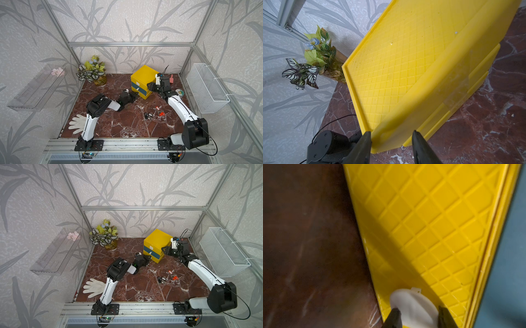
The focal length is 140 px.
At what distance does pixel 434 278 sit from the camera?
0.254 feet

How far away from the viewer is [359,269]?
0.101 metres

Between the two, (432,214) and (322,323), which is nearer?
(432,214)

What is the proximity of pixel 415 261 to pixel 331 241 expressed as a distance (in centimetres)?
4.4

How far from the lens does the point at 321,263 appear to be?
75mm

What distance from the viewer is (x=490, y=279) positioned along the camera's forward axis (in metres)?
0.062

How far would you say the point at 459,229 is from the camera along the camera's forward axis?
5.7 cm

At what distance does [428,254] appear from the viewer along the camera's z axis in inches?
2.78

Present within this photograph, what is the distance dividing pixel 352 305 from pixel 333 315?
1.5 cm

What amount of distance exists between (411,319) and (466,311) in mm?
35

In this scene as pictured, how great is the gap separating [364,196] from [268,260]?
0.041 metres

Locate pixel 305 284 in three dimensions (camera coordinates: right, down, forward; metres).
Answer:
(-0.038, 0.015, 0.069)

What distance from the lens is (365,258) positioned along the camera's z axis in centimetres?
10.4

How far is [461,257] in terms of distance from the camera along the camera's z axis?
6.3 cm

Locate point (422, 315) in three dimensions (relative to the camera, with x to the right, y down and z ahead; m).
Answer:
(0.018, 0.040, 0.085)

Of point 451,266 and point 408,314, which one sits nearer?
point 451,266

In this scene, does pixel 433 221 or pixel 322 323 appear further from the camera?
pixel 322 323

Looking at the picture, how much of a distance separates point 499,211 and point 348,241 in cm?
7.8

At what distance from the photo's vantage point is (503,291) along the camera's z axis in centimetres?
6.2

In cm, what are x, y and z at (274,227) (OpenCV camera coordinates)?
(-4.1, -0.6, 5.6)
